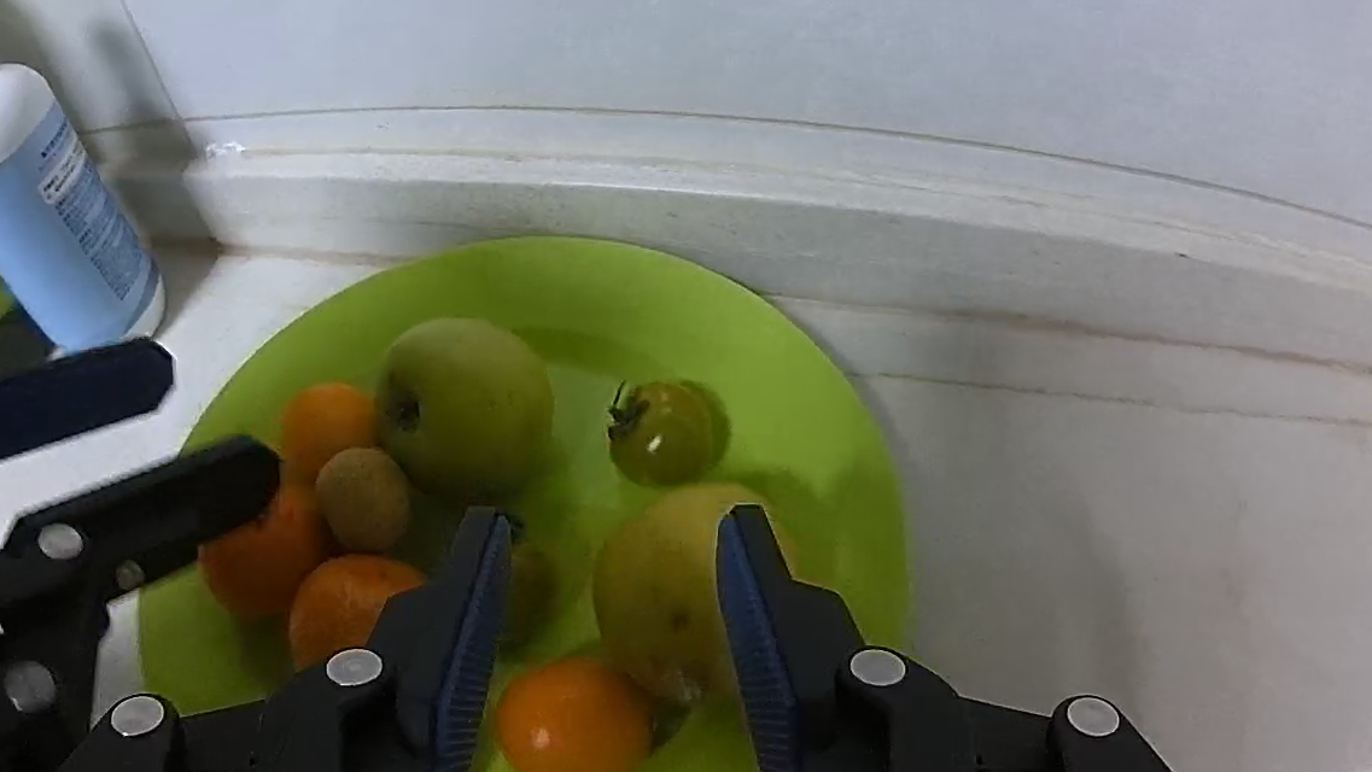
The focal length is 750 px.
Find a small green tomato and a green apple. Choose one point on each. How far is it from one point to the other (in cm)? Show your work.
Small green tomato: pixel (661, 433), depth ≈ 19.4 cm
Green apple: pixel (463, 403), depth ≈ 18.4 cm
Offset across the image ≈ 5.1 cm
Depth offset = 19.4 − 18.4 = 1.0 cm
Straight-line distance = √(offset across the image² + depth offset²) = √(5.1² + 1.0²) = 5.2 cm
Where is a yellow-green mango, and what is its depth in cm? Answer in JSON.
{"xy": [661, 601], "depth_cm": 14.2}
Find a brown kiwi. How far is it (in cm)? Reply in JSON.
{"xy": [365, 496], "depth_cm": 17.7}
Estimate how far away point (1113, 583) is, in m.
0.174
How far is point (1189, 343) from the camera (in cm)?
22.1
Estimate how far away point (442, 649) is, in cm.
8.2
